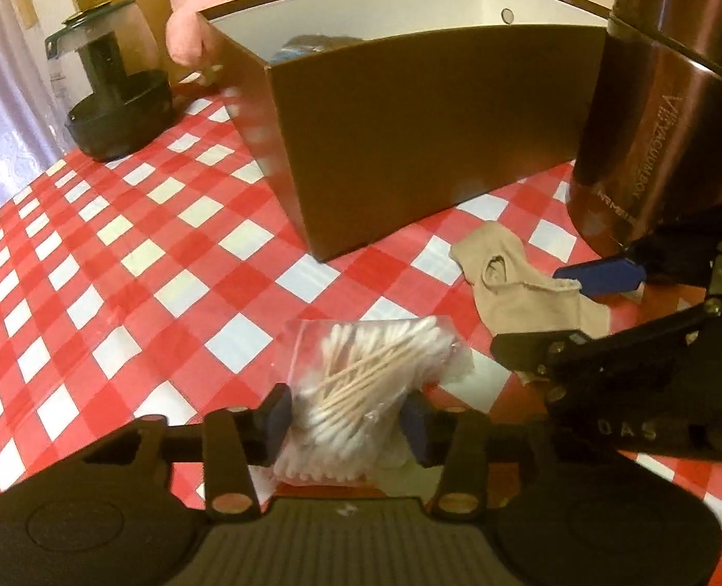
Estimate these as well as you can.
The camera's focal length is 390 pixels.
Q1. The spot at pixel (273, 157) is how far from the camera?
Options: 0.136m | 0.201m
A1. 0.201m

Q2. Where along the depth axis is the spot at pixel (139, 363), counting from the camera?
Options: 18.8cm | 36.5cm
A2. 18.8cm

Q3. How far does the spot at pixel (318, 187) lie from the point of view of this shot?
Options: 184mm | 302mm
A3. 184mm

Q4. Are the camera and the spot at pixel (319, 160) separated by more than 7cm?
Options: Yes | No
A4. Yes

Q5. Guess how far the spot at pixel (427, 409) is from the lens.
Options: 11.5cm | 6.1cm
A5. 11.5cm

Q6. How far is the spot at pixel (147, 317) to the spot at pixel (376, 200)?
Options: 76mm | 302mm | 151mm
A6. 151mm

